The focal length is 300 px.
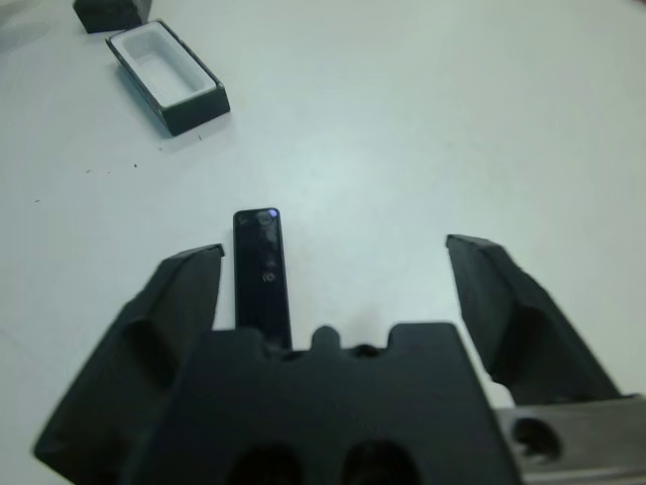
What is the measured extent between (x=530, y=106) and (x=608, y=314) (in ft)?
0.579

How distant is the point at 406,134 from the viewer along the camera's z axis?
230 mm

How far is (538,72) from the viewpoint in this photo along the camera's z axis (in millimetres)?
269

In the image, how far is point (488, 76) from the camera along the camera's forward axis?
0.263 metres

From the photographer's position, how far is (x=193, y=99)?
20.7 cm

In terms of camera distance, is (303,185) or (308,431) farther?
(303,185)

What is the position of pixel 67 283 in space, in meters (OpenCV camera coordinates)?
(-0.155, 0.014, 0.172)

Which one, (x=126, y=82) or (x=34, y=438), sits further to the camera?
(x=126, y=82)

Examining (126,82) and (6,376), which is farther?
(126,82)

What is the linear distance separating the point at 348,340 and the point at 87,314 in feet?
0.480

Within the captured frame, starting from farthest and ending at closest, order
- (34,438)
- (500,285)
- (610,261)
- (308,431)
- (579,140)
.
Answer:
(579,140) → (610,261) → (34,438) → (500,285) → (308,431)

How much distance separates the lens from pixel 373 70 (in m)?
0.259

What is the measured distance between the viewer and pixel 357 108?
23.9 cm

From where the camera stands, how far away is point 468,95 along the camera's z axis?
25.1cm

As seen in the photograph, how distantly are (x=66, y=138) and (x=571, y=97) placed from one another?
40.9 cm

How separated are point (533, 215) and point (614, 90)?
184 mm

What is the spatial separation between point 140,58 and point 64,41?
9.4 cm

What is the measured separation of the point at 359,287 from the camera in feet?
0.588

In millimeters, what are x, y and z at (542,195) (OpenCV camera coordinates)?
(149, -45, 212)

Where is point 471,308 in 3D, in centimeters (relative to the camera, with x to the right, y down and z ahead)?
(4.5, 1.6, 9.8)

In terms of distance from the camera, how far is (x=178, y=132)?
0.218 metres

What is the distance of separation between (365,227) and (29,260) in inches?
8.12

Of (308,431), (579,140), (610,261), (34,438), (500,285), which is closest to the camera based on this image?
(308,431)
